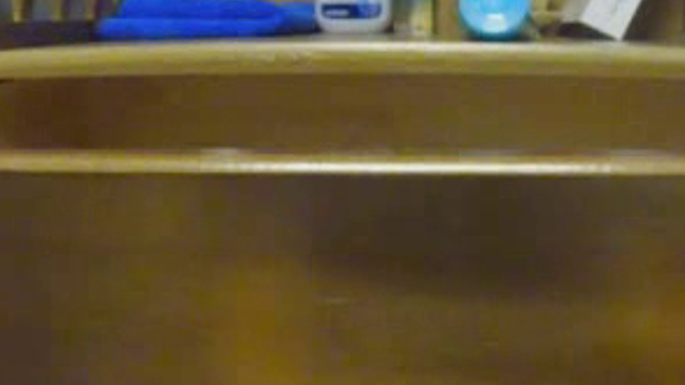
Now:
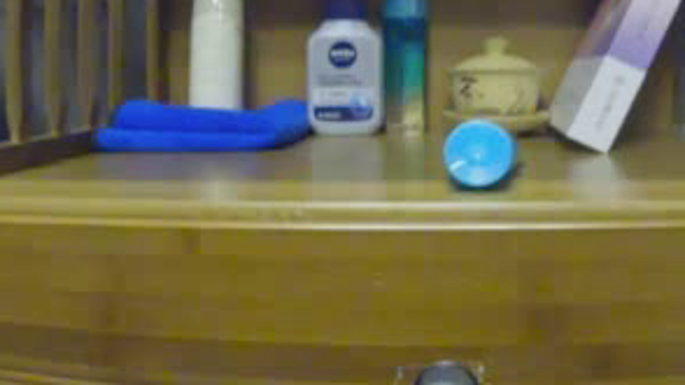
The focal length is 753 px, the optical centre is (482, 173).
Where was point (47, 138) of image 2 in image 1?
[50, 25]
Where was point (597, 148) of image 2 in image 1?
[610, 33]
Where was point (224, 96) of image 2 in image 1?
out of view
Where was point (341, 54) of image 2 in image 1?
out of view
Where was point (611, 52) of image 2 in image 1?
out of view
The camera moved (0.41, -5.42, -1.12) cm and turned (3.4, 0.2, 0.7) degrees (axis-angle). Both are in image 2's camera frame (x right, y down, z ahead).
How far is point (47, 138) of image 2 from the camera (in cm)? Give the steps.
In image 1: (50, 25)
Lens distortion: too large to triangulate
Depth: about 42.9 cm
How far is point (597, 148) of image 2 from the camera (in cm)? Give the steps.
In image 1: (610, 33)
Lens distortion: too large to triangulate
Depth: about 48.6 cm
